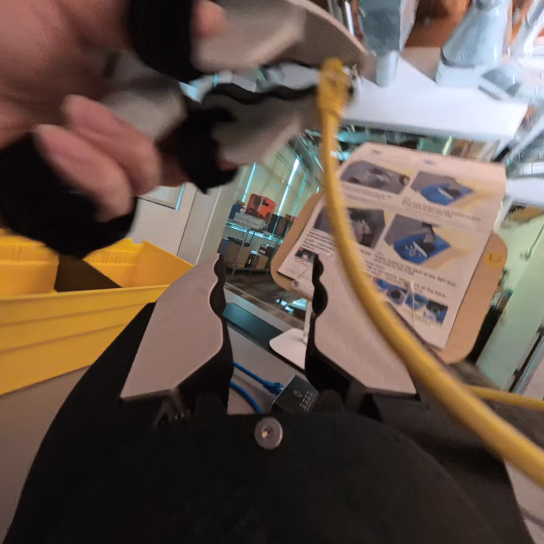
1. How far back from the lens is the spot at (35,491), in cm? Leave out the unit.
4.6
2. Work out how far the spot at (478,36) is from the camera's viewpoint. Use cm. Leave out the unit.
173.7
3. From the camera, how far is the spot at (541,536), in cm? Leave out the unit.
27.3
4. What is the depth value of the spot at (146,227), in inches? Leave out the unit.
118.3
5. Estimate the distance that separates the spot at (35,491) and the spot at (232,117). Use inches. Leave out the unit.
6.0
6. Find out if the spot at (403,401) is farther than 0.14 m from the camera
no
